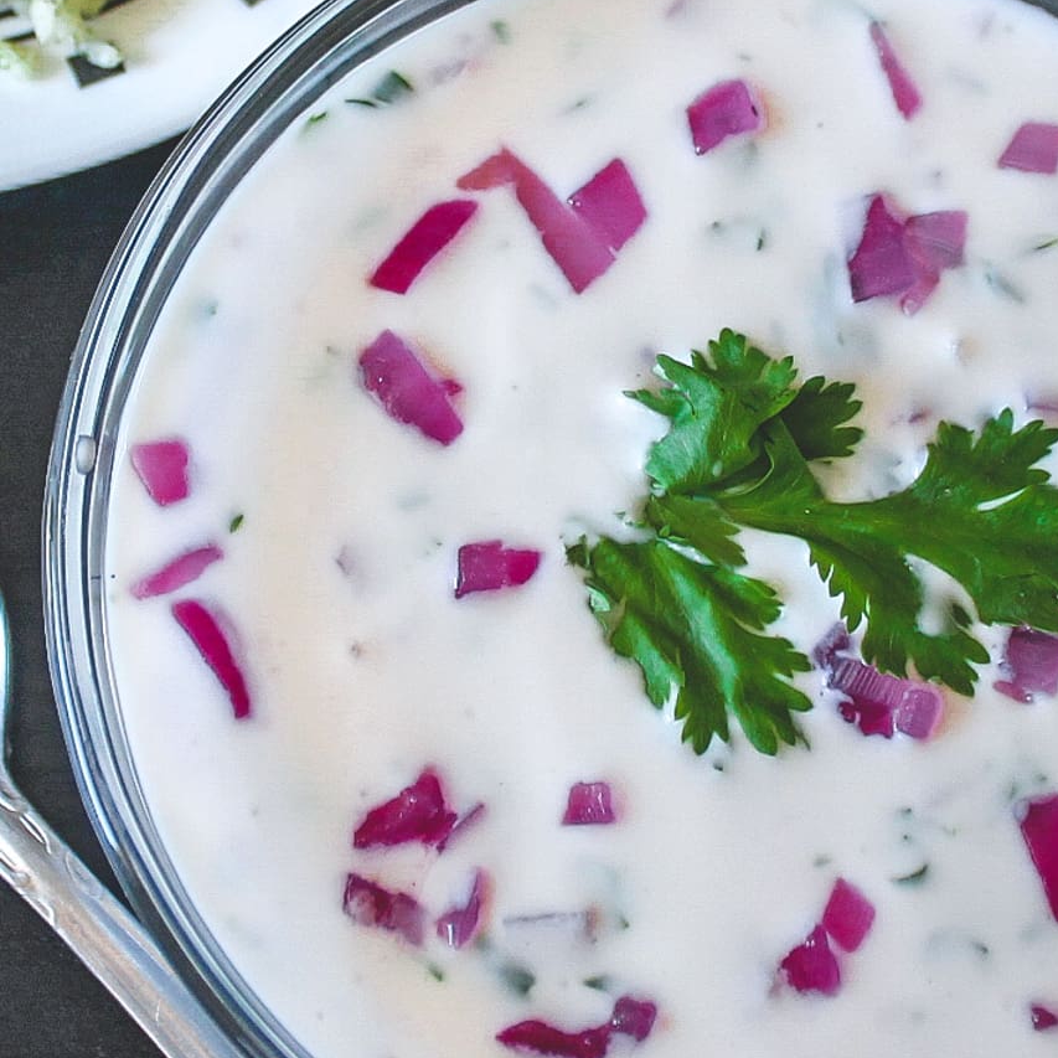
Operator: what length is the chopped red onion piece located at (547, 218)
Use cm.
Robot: Estimated 1.5 centimeters.
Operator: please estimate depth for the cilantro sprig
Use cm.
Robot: It's roughly 29.9 centimeters from the lens.
